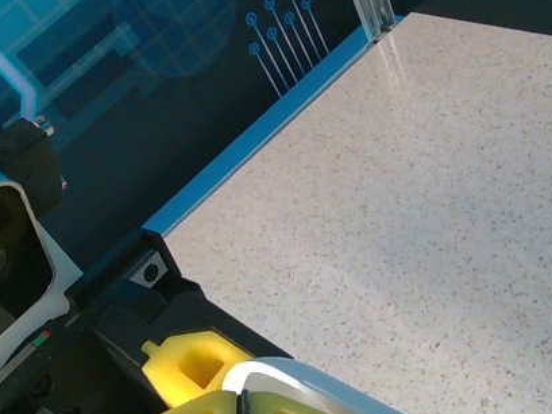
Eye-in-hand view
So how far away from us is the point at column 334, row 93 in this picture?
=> 79.9 cm
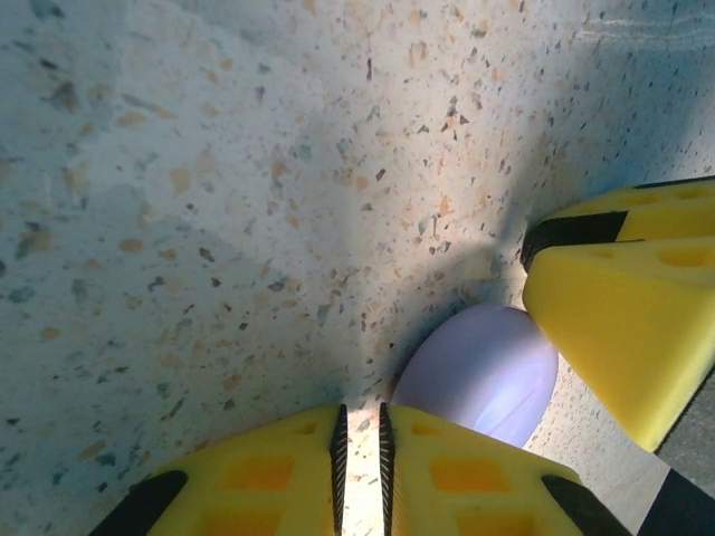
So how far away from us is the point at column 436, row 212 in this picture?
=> 9.1 cm
